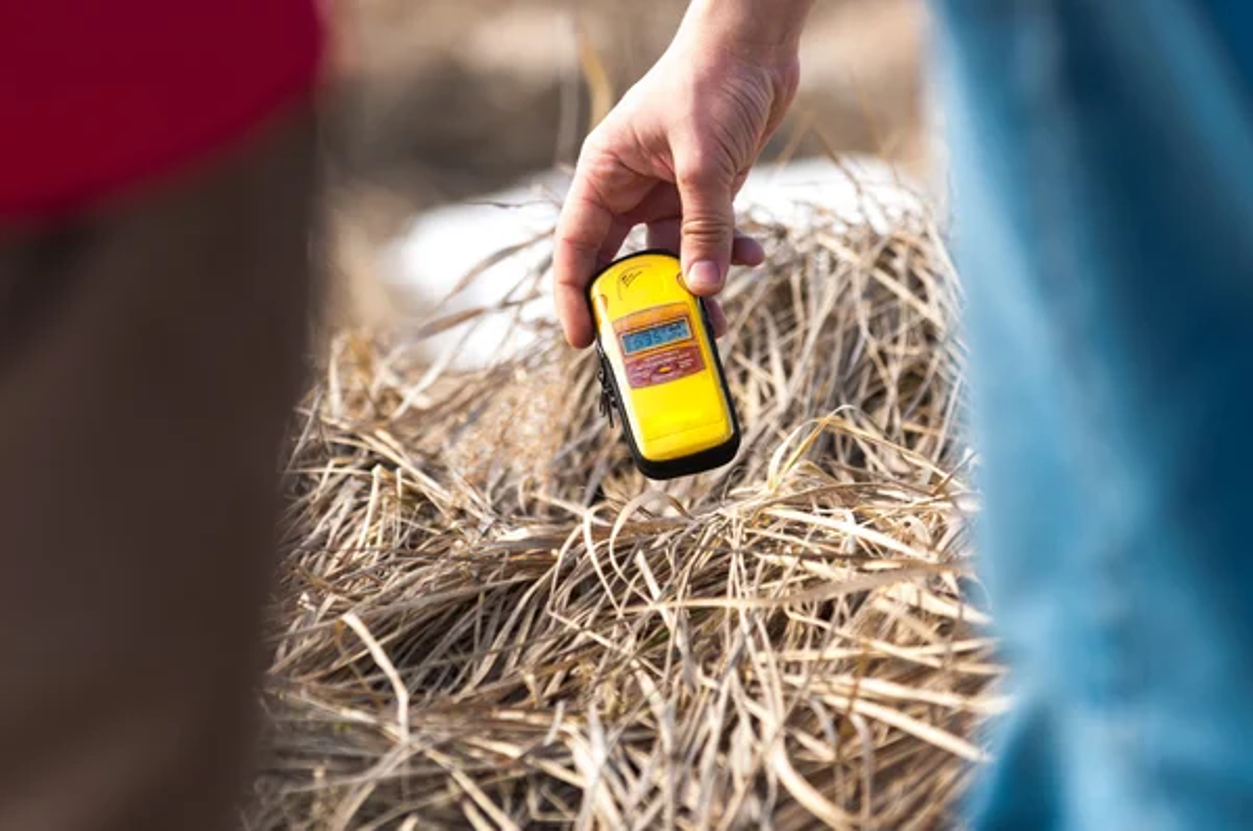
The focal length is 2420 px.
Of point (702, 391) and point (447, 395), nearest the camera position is point (702, 391).
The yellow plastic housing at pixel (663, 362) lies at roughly 4.0 ft from the camera.
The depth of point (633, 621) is 3.8 ft.
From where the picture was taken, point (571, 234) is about 4.1 ft away.
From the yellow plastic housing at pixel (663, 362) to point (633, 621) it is 0.5 ft.
